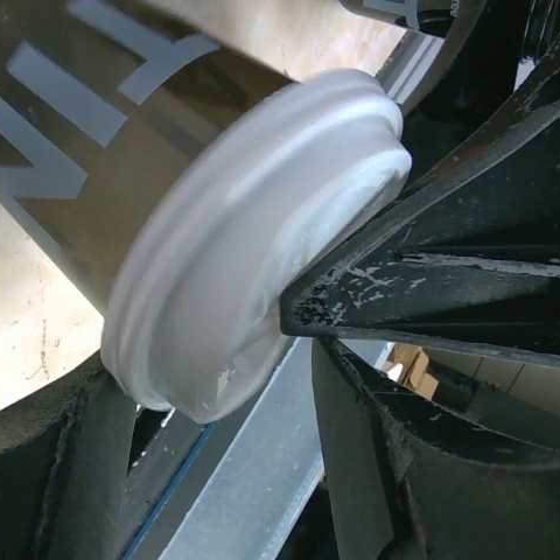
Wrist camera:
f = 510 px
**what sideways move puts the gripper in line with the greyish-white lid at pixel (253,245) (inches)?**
right: 0.2

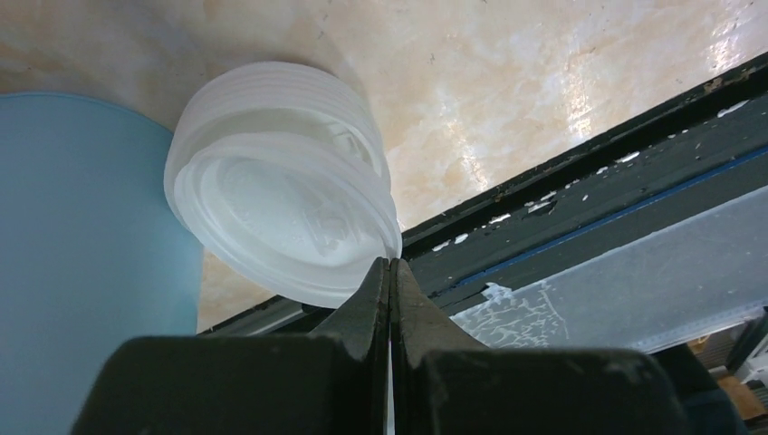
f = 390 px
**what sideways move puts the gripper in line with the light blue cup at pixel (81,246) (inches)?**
left: 3.9

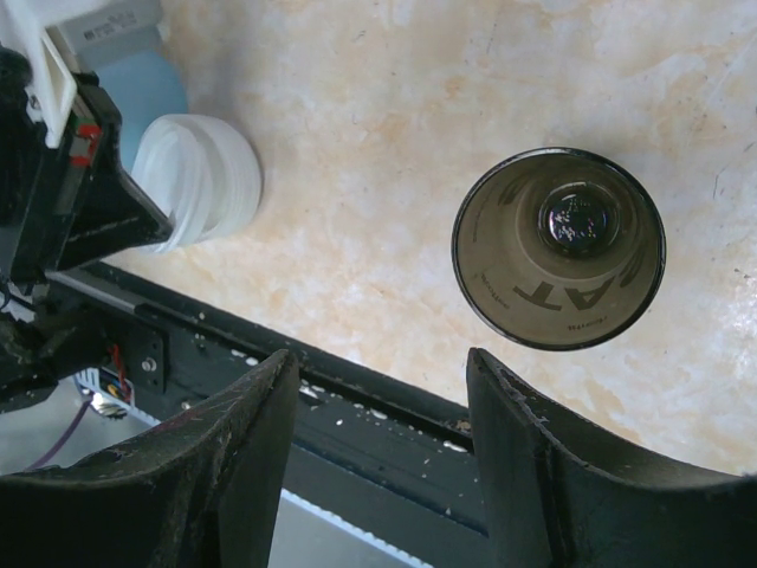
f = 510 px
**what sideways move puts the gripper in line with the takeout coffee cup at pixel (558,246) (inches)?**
right: 4.0

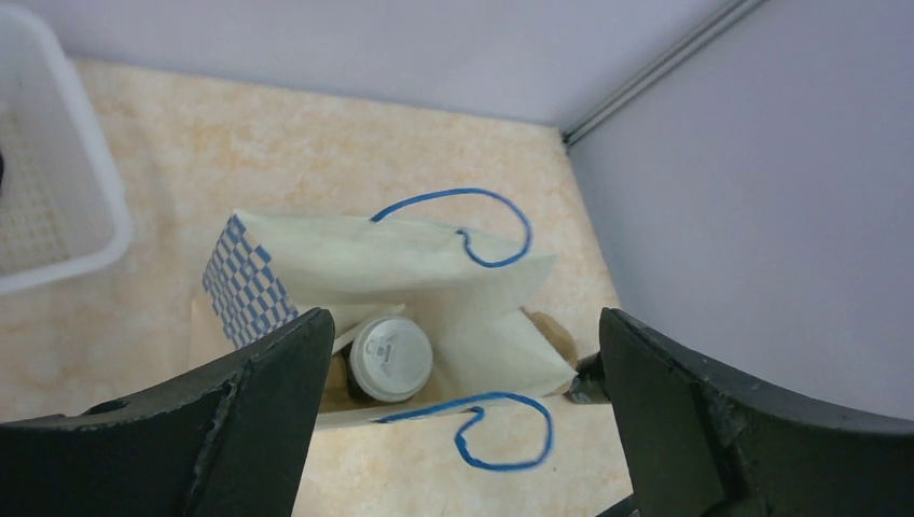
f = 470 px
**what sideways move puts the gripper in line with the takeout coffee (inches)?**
left: 3.1

